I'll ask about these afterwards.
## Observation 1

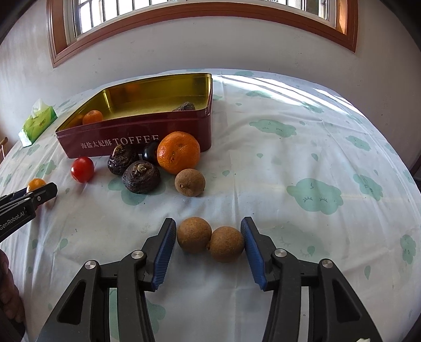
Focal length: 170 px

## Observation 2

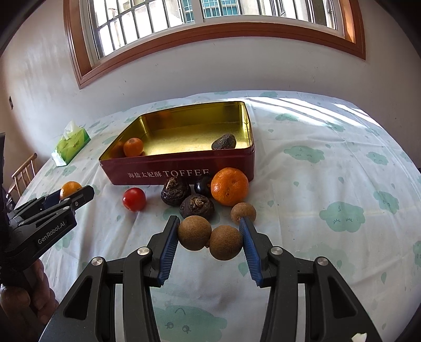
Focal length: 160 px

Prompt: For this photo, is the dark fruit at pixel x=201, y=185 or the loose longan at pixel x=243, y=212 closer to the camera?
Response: the loose longan

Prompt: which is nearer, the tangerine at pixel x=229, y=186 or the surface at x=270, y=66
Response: the tangerine at pixel x=229, y=186

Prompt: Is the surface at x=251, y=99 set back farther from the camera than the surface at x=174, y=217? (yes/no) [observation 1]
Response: yes

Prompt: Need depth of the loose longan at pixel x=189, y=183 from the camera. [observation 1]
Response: 13.0 centimetres

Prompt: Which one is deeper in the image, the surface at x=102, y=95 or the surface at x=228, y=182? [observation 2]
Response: the surface at x=102, y=95

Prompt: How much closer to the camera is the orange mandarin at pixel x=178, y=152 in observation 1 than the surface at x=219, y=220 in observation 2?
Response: 2.5 centimetres

